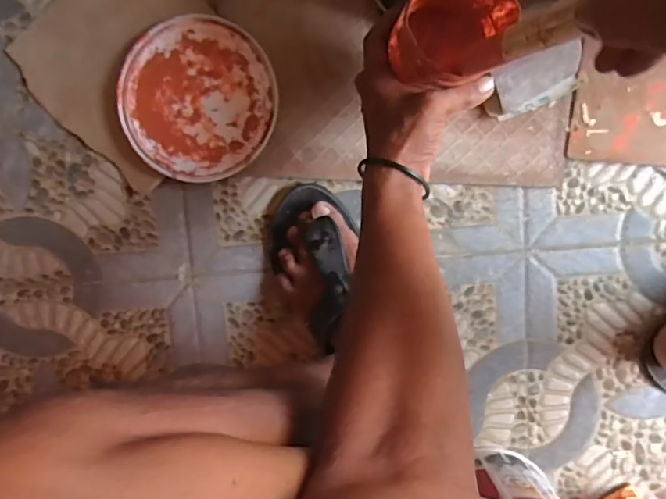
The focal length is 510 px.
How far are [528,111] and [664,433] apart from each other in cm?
42.9

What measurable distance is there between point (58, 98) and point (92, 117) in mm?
47

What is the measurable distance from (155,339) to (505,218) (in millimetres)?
446

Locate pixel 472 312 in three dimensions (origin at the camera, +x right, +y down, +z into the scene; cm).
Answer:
(16.7, 7.6, 62.2)

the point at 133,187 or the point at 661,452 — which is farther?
the point at 661,452

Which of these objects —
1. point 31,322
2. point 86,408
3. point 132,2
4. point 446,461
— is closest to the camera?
point 86,408

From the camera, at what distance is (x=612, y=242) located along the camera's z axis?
616mm

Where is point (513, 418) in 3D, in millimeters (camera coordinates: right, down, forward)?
(221, 210, 640)

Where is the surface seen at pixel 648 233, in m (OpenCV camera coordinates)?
(0.365, -0.019, 0.616)

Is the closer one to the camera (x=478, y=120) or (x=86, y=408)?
(x=86, y=408)

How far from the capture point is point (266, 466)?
0.255 meters

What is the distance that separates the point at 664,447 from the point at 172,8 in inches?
30.76

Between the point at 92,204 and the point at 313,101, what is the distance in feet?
0.944

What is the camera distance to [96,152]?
22.67 inches

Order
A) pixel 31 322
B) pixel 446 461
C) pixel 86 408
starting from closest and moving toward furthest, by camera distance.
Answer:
pixel 86 408
pixel 446 461
pixel 31 322

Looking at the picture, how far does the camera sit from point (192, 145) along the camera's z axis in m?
0.566

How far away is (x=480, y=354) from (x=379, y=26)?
1.289 feet

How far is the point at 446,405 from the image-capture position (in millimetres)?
298

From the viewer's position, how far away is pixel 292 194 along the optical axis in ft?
1.926

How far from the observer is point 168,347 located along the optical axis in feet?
2.004

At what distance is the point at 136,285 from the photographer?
0.598 meters

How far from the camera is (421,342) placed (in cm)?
32.1
